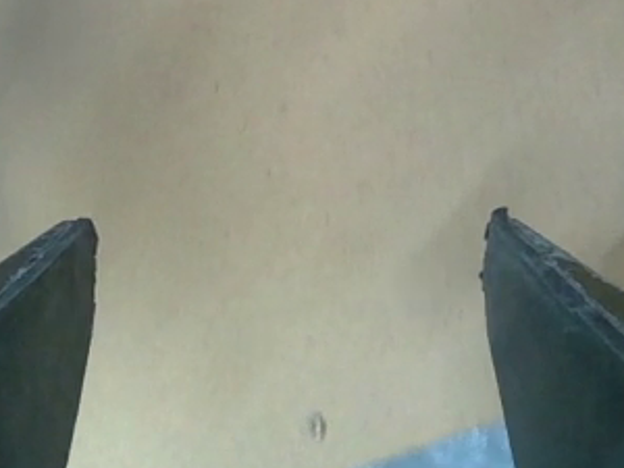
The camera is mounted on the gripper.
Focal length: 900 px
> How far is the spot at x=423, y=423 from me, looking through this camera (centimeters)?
20.1
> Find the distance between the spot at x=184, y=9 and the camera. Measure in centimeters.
24.1
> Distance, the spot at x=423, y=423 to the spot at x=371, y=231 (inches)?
1.7
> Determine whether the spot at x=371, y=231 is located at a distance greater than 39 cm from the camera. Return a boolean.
False
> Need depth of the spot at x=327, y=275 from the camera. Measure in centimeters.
21.5
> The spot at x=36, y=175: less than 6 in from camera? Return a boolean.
False
